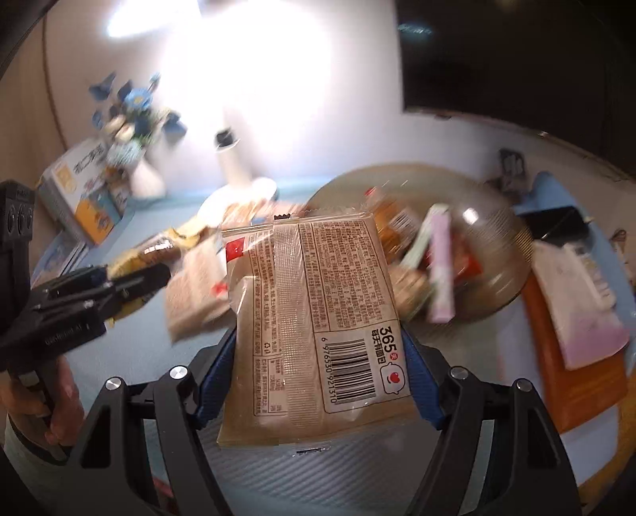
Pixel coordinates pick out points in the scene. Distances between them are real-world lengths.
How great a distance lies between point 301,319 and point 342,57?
1.440 ft

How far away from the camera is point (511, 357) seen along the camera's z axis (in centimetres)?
18.2

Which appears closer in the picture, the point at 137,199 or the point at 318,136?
the point at 318,136

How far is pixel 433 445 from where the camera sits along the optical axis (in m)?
0.146

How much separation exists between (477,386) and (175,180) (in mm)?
700

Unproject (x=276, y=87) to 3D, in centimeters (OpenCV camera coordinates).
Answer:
(-7.8, -32.8, 37.2)

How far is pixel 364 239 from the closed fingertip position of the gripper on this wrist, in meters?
0.054

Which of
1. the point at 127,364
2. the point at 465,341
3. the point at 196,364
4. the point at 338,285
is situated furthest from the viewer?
the point at 127,364

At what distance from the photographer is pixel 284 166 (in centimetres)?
49.3

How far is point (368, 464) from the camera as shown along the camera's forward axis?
0.146 m

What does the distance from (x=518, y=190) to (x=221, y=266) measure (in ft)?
1.736

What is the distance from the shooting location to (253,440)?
0.256ft

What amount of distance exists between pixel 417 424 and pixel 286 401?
0.485 ft

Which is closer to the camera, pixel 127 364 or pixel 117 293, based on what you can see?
pixel 117 293

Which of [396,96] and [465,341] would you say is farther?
[396,96]

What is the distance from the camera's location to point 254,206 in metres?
0.344

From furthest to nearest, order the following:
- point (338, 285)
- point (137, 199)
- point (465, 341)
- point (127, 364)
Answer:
1. point (137, 199)
2. point (127, 364)
3. point (465, 341)
4. point (338, 285)

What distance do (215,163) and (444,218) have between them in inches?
19.37

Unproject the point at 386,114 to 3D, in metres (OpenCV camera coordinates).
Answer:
(0.127, -0.272, 0.383)

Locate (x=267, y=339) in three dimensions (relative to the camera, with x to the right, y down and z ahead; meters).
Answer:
(-0.022, 0.034, 0.101)

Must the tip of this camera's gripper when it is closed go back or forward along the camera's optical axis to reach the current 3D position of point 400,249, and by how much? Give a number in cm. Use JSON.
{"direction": "forward", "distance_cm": 13.5}

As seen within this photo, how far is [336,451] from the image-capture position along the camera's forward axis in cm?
15.8

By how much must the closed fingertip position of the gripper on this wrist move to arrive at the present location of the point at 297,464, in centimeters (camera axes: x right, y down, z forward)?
(-1.9, 13.3, 2.3)

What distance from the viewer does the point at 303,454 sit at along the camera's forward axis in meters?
0.159

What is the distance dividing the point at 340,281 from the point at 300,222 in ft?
0.139

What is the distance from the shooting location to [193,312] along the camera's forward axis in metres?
0.252

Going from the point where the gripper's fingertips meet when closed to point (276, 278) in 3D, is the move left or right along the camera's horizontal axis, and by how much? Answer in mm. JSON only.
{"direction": "left", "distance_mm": 21}
